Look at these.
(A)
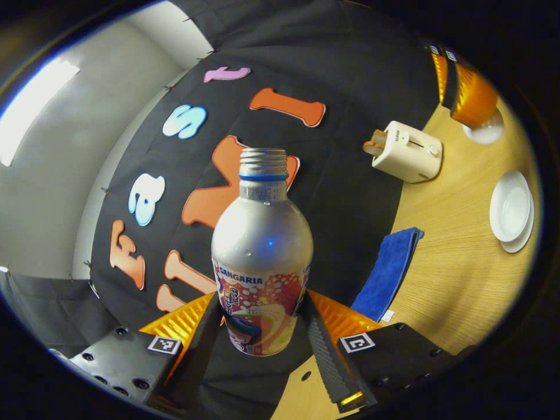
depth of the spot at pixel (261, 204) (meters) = 0.093
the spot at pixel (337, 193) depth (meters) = 0.552
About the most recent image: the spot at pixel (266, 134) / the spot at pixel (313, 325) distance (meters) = 0.656
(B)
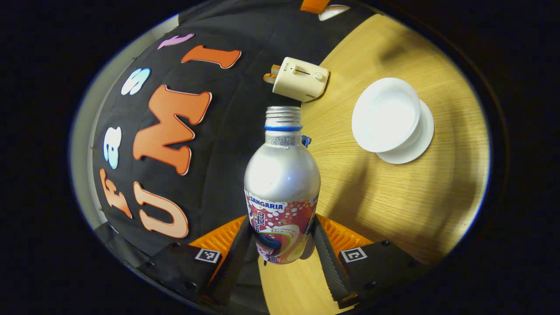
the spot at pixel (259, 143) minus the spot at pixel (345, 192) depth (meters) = 0.334
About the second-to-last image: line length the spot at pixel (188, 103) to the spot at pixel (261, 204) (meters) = 0.970
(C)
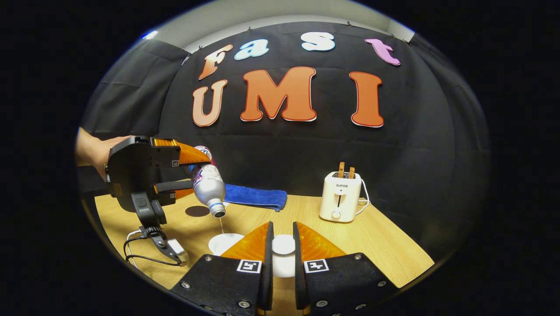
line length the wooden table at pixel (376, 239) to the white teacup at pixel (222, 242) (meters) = 0.387
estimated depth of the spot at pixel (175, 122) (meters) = 0.784
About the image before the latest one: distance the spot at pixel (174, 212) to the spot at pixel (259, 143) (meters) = 0.487
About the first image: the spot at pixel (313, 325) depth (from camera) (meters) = 0.094
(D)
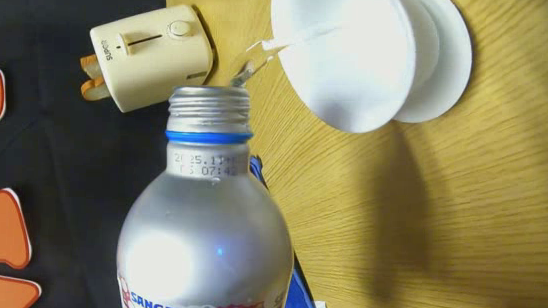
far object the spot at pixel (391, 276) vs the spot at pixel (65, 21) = spot at pixel (65, 21)
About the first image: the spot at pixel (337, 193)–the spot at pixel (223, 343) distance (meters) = 0.689
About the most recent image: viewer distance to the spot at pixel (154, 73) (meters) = 0.370
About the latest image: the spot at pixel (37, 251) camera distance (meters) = 0.378
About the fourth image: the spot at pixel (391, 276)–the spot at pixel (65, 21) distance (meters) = 0.618
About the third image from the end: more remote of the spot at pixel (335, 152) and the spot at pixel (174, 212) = spot at pixel (174, 212)
